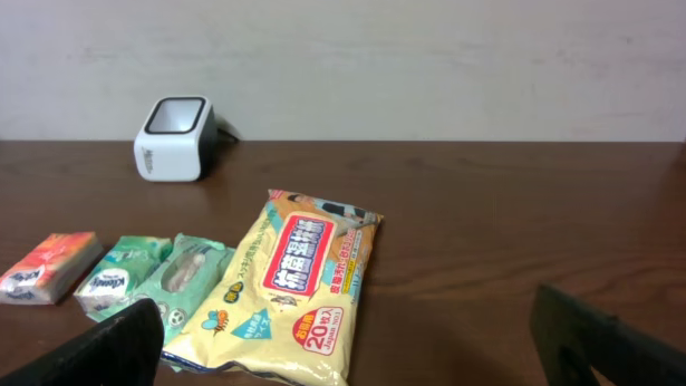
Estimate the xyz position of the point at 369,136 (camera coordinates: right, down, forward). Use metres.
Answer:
(0.044, -0.093, 0.602)

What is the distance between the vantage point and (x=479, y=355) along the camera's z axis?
268 mm

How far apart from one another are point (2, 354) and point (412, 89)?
545 mm

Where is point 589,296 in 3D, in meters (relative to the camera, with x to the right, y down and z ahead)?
(0.216, 0.090, 0.317)

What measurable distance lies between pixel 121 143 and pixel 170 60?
17.8 cm

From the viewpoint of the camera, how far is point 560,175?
503 mm

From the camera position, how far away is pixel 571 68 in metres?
0.54

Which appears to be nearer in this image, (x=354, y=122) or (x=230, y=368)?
(x=230, y=368)

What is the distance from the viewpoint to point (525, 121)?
0.58 m

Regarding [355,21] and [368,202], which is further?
[355,21]

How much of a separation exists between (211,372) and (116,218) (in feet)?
0.90

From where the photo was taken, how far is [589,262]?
0.35 metres

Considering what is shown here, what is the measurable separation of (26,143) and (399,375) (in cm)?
72.8

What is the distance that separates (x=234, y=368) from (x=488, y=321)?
0.20m

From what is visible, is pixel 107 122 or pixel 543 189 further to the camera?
pixel 107 122

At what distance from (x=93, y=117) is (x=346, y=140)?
0.43 metres

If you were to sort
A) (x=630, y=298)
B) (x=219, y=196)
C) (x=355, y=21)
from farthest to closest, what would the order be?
(x=355, y=21) → (x=219, y=196) → (x=630, y=298)

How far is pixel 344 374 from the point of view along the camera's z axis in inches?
9.22

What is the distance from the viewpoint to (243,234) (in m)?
0.39

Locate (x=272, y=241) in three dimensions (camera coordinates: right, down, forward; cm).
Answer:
(-6.2, 4.3, 31.8)

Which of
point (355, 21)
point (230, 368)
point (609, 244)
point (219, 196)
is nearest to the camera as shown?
point (230, 368)

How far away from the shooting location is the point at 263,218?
34.6 cm

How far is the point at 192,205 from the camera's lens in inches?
17.44
